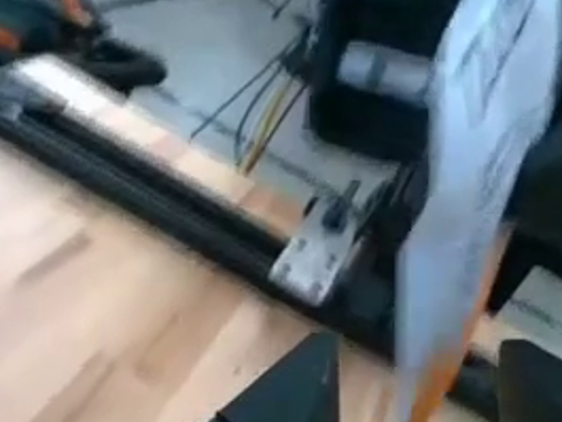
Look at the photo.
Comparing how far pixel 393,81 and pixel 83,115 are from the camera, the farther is pixel 83,115.
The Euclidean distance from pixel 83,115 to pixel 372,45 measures four hundred eighty-five millimetres.
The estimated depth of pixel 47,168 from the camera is five hundred ninety-one millimetres.
